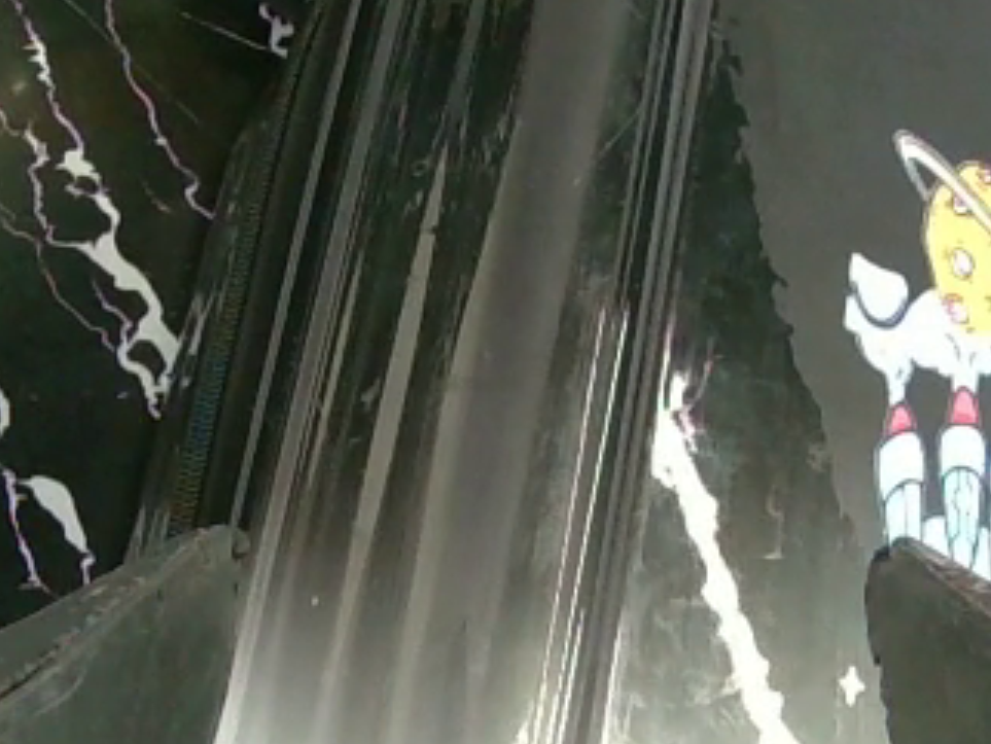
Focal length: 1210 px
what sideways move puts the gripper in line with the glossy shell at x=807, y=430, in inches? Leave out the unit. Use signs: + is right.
1.8
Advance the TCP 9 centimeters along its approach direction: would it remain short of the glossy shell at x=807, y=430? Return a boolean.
false
